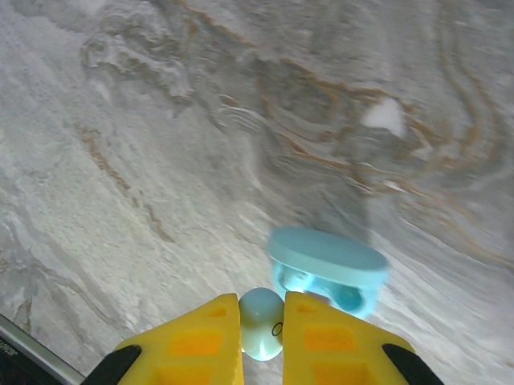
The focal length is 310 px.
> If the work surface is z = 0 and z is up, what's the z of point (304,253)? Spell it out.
fifty-two millimetres
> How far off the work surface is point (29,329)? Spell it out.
zero millimetres
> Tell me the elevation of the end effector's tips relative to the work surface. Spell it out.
one hundred three millimetres
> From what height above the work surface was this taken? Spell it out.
one hundred eighty-five millimetres
